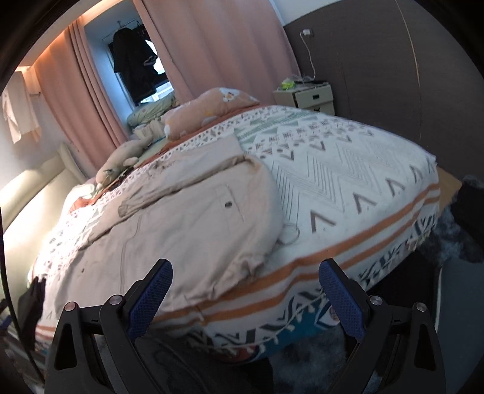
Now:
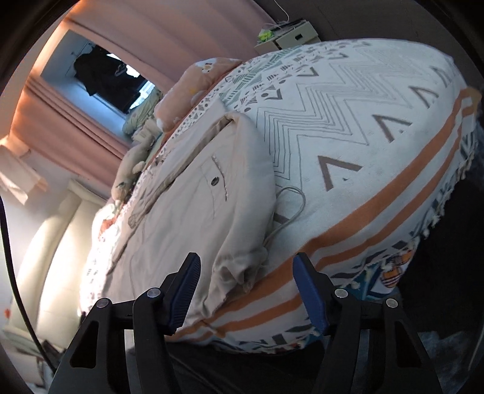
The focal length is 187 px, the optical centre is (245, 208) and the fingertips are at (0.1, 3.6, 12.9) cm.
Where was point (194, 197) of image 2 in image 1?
[207, 211]
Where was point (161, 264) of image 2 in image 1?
[167, 255]
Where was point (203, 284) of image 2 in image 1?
[217, 272]
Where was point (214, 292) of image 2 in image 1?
[227, 278]
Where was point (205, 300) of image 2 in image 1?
[215, 284]
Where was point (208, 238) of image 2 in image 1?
[225, 243]
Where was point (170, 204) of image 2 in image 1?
[178, 210]
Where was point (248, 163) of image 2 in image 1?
[270, 203]
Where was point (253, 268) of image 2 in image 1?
[261, 266]
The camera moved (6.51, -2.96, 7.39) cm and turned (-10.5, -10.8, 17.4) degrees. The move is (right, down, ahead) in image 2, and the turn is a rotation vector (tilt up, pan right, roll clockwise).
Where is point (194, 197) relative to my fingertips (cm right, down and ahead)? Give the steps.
Same point in image 1: (207, 211)
Lens distortion: small
With the camera's turn undone = (207, 211) rotated by (10.5, 10.8, -17.4) degrees = (240, 183)
Parallax in x = 240 - 194 = 46 px
Pixels from centre = 240 - 245 = -5 px
Depth = (focal length * move right - pixels from centre * move ahead) / parallax = (187 * 6.51 - (-5) * 7.39) / 46 = (1217.37 - (-36.95)) / 46 = 1254.32 / 46 = 27.3 cm
Right of the camera ≈ -7.5 cm
Down from the camera ≈ -1.8 cm
Offset = (right, down, depth) - fingertips = (-7.5, -1.8, 27.3) - (0.1, 3.6, 12.9) = (-7.6, -5.4, 14.4) cm
Would the fingertips close on that exact spot? no
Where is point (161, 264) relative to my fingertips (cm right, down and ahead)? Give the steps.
Same point in image 1: (167, 255)
Lens distortion: large, but it mostly cancels out here
With the camera's turn undone = (167, 255) rotated by (10.5, 10.8, -17.4) degrees = (218, 233)
Parallax in x = 218 - 161 = 57 px
Pixels from centre = 218 - 245 = -27 px
Depth = (focal length * move right - pixels from centre * move ahead) / parallax = (187 * 6.51 - (-27) * 7.39) / 57 = (1217.37 - (-199.53)) / 57 = 1416.9 / 57 = 24.9 cm
Right of the camera ≈ -12.5 cm
Down from the camera ≈ 8.3 cm
Offset = (right, down, depth) - fingertips = (-12.5, 8.3, 24.9) - (0.1, 3.6, 12.9) = (-12.6, 4.7, 12.0) cm
Would the fingertips close on that exact spot? no
